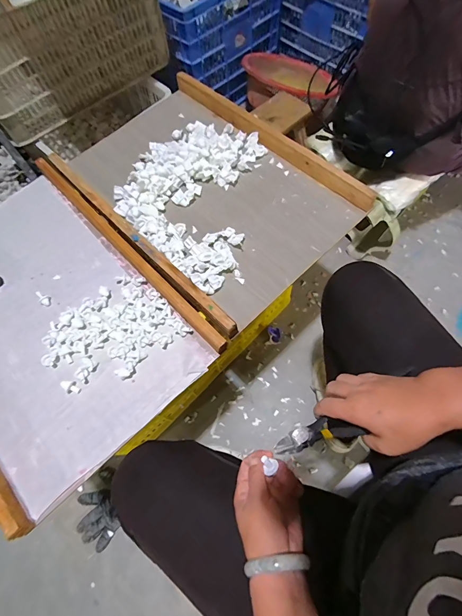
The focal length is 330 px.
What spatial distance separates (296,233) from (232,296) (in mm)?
185

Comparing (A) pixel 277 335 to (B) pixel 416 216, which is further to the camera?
(B) pixel 416 216

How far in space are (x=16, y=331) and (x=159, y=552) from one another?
1.432 ft

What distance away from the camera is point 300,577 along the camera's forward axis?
13.77 inches

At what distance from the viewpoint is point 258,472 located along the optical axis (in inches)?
15.53

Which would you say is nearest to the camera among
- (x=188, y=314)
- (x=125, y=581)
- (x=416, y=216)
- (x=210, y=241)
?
(x=188, y=314)

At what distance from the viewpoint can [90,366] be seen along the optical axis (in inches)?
21.89

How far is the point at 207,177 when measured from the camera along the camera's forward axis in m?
0.699

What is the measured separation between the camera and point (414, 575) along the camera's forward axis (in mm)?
238

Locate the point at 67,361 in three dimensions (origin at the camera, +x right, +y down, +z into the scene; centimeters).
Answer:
(-28.0, 9.2, 56.4)

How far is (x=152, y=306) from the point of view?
0.587 m

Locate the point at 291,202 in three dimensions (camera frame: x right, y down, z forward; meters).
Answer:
(0.124, -0.216, 0.676)

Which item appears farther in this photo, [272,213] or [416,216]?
[416,216]

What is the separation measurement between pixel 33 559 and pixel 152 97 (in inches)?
52.96

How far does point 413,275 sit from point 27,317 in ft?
3.420

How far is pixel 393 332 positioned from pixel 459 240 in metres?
0.799

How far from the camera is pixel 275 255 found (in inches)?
24.86

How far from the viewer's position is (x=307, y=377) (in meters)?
0.924

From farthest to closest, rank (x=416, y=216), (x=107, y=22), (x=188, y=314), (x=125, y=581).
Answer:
(x=416, y=216) → (x=107, y=22) → (x=125, y=581) → (x=188, y=314)

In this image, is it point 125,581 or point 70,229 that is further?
point 125,581

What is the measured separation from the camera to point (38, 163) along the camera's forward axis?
0.694 meters

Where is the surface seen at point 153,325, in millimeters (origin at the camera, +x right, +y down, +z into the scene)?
(-134, 31, 572)

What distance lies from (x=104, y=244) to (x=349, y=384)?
1.717 feet
